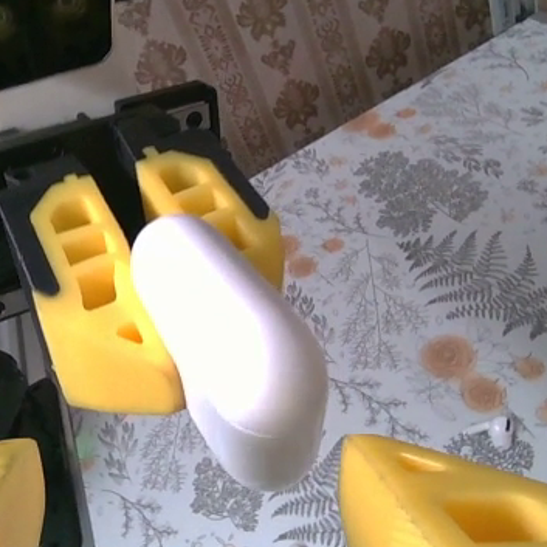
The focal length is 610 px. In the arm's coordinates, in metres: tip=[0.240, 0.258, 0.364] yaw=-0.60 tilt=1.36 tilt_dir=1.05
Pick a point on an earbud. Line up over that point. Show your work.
Earbud: at (501, 430)
Going straight down, the gripper lands: below the image
Error right in the image ≈ 0.093 m
Error up in the image ≈ 0.185 m
Image right, in the arm's axes = (cos(yaw), sin(yaw)) = (cos(-0.60), sin(-0.60)) = (0.825, -0.565)
Image up, in the arm's axes = (-sin(yaw), cos(yaw)) = (0.565, 0.825)
Move = error right × image right + error up × image up = 0.093 × (0.825, -0.565) + 0.185 × (0.565, 0.825) = (0.181, 0.100) m
Target = tip + move = (0.240, 0.258) + (0.181, 0.100) = (0.421, 0.358) m
Distance to move = √(0.181² + 0.100²) = 0.207 m
Already lined up (within 0.02 m)? 0.207 ≥ 0.02, so no
